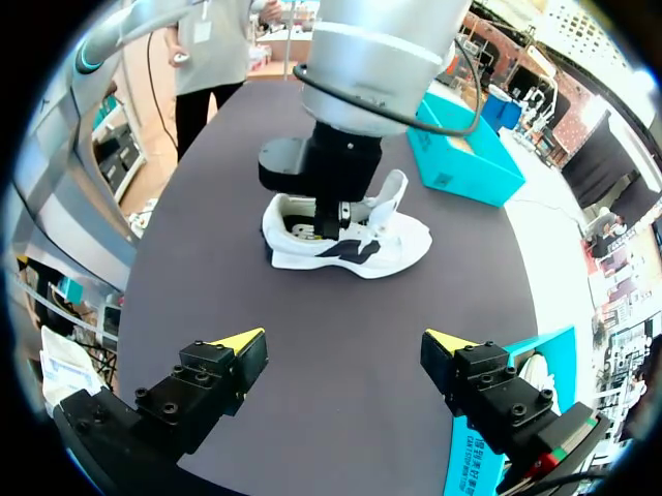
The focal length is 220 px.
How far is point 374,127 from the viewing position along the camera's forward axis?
0.442ft

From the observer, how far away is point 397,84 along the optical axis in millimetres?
103

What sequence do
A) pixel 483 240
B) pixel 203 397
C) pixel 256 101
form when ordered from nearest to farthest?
pixel 203 397
pixel 483 240
pixel 256 101

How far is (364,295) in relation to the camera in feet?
1.181

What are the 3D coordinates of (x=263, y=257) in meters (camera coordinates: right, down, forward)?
(-0.140, 0.006, 0.354)

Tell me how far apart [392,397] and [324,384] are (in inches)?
4.45

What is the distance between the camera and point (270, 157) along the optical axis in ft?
0.628

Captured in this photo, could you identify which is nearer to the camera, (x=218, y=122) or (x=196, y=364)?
(x=196, y=364)

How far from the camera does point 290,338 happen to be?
307mm

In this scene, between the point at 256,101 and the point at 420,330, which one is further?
the point at 256,101

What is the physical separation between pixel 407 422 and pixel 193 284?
429 millimetres

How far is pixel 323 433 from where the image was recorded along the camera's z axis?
247 mm

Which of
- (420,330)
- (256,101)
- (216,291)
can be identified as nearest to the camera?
(216,291)

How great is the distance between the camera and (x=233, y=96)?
588 mm

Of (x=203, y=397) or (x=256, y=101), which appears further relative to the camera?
(x=256, y=101)

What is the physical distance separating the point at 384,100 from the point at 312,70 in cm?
5.3

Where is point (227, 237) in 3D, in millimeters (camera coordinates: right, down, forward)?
(-216, -31, 357)

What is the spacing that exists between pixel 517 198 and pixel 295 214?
2898mm

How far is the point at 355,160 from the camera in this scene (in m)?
0.176

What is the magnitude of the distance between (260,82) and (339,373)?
1.062 m

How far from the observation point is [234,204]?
38.9 cm

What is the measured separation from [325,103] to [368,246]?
221 millimetres

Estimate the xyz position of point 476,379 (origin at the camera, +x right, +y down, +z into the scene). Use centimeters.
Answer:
(4.9, 4.7, 6.1)
